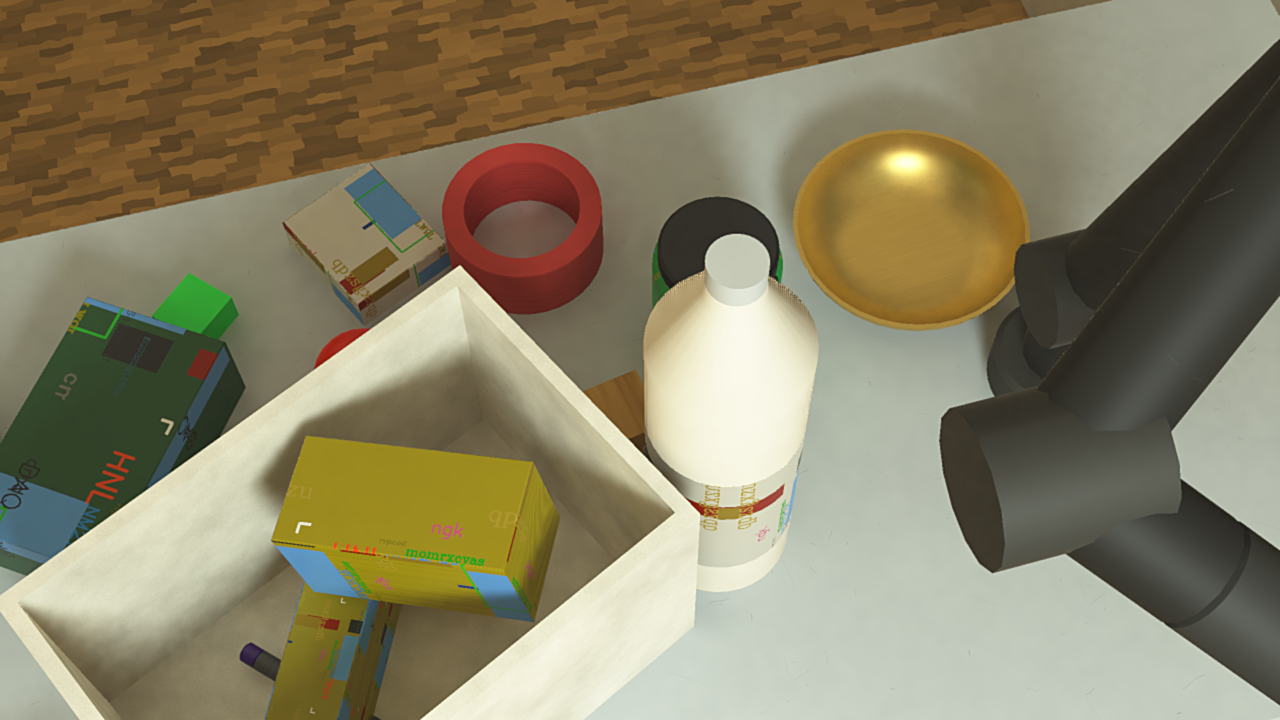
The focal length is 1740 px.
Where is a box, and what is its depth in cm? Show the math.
Location: (418, 527)
Edges: (282, 507), (553, 544)
Apparent size = √((553 - 282)² + (544 - 507)²) = 274 px
Real size ≈ 14.5 cm
Distance from the camera = focal length × real size / apparent size = 1740 × 14.5 / 274 = 92.1 cm
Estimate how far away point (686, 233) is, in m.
1.053
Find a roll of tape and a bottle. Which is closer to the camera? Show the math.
Roll of tape: pixel (518, 183), depth ≈ 117.5 cm
Bottle: pixel (731, 406), depth ≈ 84.8 cm
Depths: 84.8 < 117.5
Answer: bottle
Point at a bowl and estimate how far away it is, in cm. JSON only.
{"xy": [910, 229], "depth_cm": 117.6}
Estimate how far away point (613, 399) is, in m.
1.074
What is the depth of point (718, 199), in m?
1.064
